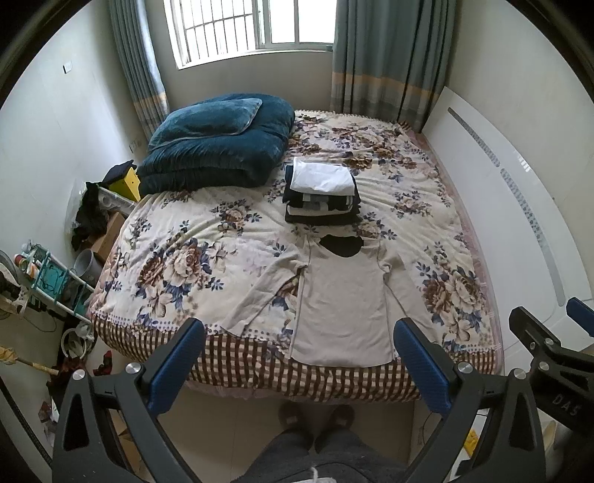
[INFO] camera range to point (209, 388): 25.7 inches
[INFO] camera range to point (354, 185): 35.0 inches
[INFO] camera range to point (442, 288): 30.9 inches
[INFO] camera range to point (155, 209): 40.6 inches
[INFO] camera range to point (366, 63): 48.7 inches
